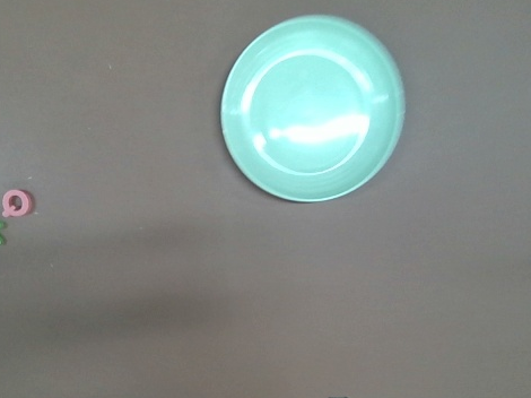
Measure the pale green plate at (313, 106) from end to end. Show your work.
Real span: about 19.8 cm
Opposite edges: (312, 16), (312, 200)
Apparent span = 200 - 16 = 184 px
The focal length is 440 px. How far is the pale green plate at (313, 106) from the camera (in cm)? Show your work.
Depth = focal length * real span / apparent span = 440 * 19.8 / 184 = 47.3 cm
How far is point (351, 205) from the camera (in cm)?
51.5
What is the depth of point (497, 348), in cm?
53.2
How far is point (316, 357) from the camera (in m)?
0.544
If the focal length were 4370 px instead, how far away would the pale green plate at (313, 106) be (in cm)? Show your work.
Depth = focal length * real span / apparent span = 4370 * 19.8 / 184 = 470.2 cm
